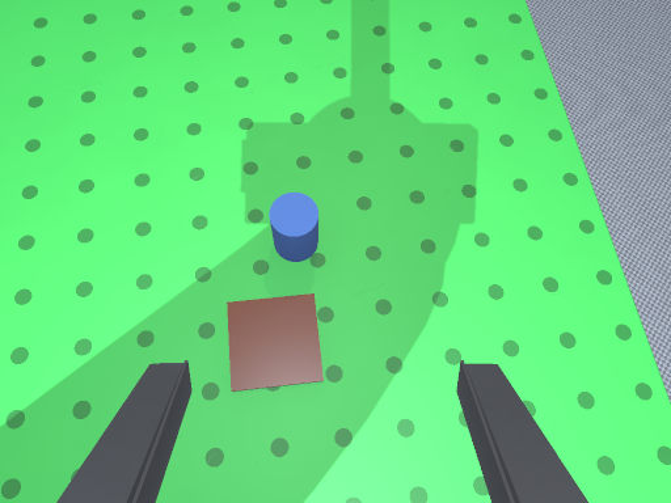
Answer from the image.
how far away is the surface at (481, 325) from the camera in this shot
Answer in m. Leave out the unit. 0.436
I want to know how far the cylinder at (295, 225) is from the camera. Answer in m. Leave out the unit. 0.405
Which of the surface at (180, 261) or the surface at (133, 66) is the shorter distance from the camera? surface at (180, 261)
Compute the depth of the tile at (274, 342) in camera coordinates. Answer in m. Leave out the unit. 0.422
